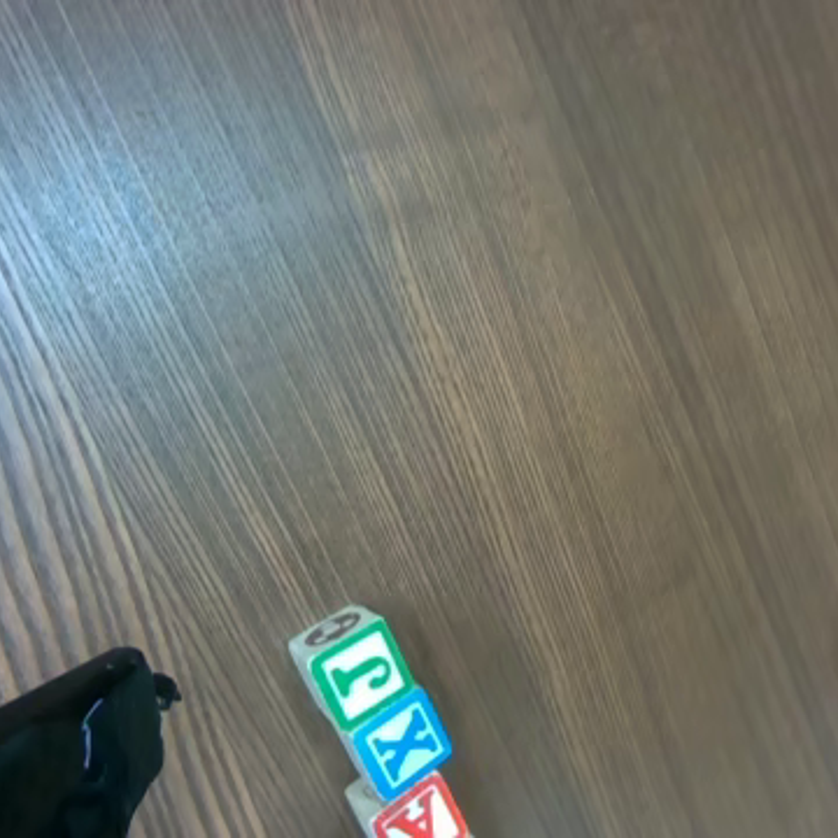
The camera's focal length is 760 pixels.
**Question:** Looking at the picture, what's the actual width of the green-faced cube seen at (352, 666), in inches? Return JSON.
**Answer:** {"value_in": 1.3}

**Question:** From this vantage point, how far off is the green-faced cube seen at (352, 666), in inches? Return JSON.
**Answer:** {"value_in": 10.2}

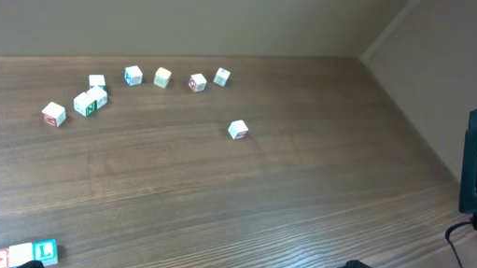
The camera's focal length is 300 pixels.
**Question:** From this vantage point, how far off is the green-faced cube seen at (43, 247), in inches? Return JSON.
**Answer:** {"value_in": 17.5}

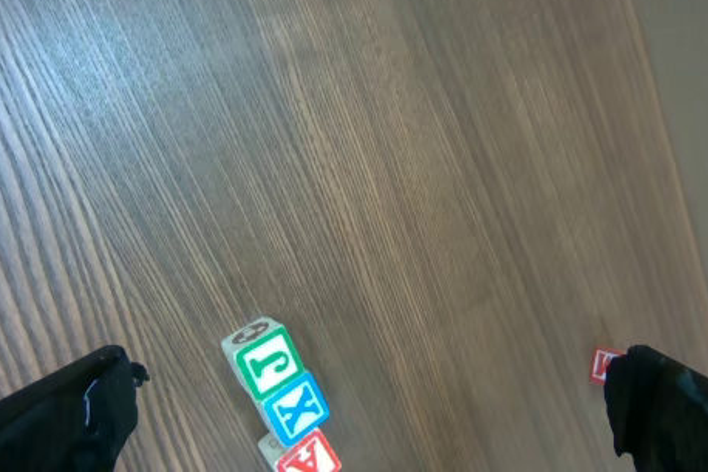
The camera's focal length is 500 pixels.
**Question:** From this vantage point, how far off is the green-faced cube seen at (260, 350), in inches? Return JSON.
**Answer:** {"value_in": 10.1}

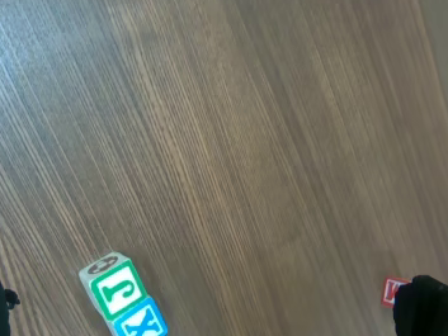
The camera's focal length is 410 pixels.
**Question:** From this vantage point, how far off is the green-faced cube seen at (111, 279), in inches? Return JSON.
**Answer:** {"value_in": 10.1}

